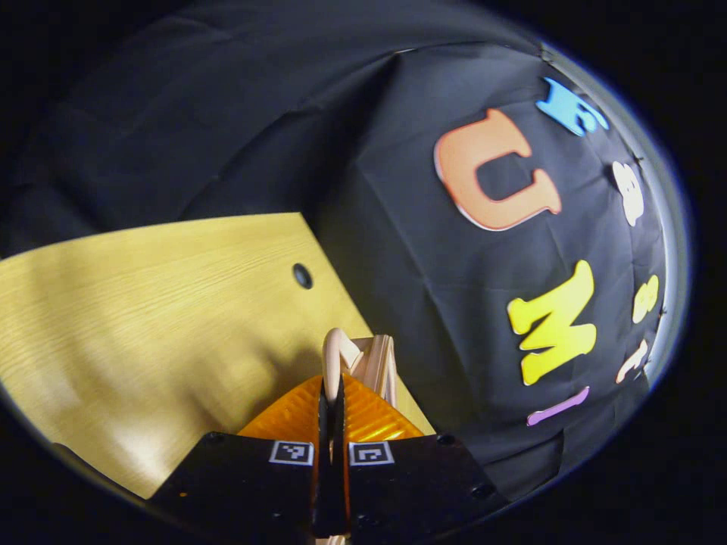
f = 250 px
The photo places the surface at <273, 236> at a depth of 37cm.
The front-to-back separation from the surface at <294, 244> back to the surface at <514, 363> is 7cm.
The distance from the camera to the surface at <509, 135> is 37cm.
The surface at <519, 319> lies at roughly 47cm from the camera.
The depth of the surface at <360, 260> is 51cm.
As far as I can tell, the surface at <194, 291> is 19cm from the camera.
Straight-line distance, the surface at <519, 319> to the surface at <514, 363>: 15cm.
